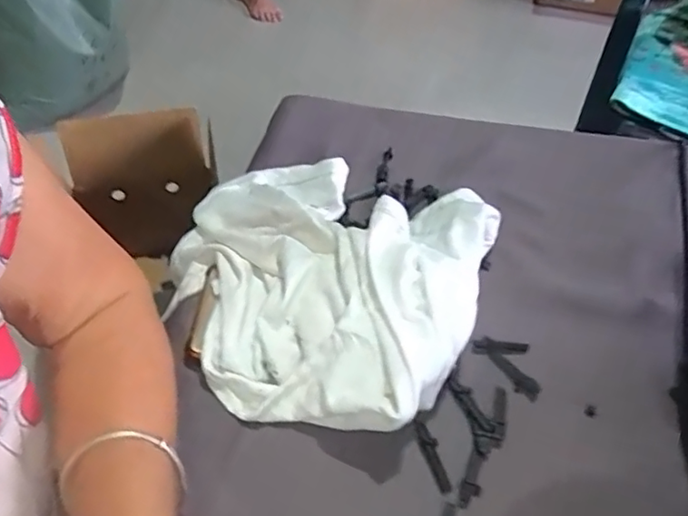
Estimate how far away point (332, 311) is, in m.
0.363
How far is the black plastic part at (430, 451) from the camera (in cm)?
31.8
